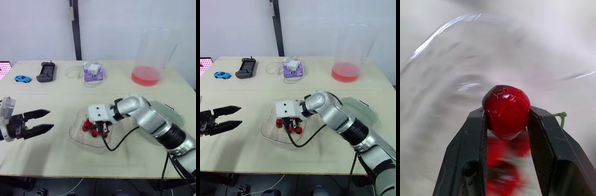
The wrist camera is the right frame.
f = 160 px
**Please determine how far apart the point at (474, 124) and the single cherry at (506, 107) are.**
0.8in.

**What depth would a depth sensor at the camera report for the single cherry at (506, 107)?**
3.2in.

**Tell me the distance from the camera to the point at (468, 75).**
6.8in.

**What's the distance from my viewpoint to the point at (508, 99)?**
3.2in.

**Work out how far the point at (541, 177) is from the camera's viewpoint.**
2.8in.

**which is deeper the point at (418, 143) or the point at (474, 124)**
The point at (418, 143).

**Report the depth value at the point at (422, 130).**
5.7in.

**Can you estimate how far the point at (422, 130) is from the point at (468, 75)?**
2.8in.

